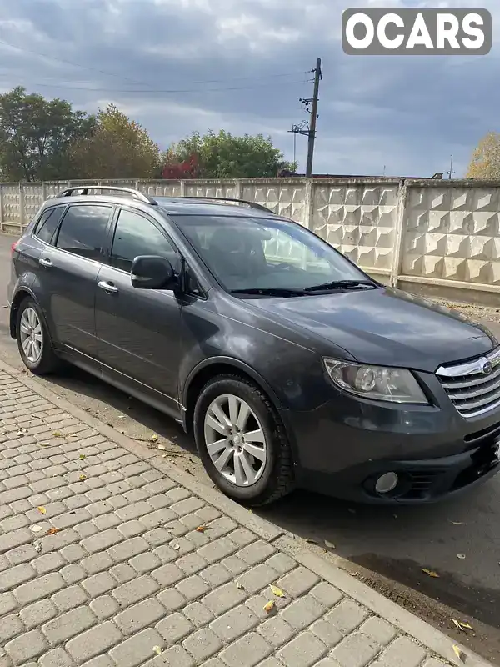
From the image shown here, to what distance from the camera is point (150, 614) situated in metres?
2.36

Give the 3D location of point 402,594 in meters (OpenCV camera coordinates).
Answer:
(0.72, 1.24, 2.67)

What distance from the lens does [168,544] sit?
2.85 m

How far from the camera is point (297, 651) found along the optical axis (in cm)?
222

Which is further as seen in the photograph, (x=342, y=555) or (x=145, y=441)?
(x=145, y=441)

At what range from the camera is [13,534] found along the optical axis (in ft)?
9.37

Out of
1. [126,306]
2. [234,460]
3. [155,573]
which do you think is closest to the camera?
[155,573]

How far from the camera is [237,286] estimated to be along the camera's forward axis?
3.58m

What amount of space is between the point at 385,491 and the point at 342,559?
42 cm

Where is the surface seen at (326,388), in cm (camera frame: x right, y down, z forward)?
(38, 27, 280)

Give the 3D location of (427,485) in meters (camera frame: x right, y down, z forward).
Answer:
(0.90, 0.78, 2.87)

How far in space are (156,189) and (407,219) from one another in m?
8.94

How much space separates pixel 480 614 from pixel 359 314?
1640mm

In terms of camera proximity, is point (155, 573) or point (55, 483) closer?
point (155, 573)

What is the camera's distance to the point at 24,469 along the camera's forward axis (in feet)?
11.6

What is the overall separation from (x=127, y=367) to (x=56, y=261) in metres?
1.44

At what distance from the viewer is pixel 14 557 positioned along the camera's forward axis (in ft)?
8.79

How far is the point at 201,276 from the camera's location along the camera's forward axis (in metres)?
3.60

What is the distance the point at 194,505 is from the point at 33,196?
2386 cm

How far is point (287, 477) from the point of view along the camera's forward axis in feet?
9.89

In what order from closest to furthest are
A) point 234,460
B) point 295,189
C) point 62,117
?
1. point 234,460
2. point 295,189
3. point 62,117

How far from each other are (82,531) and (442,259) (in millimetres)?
8892
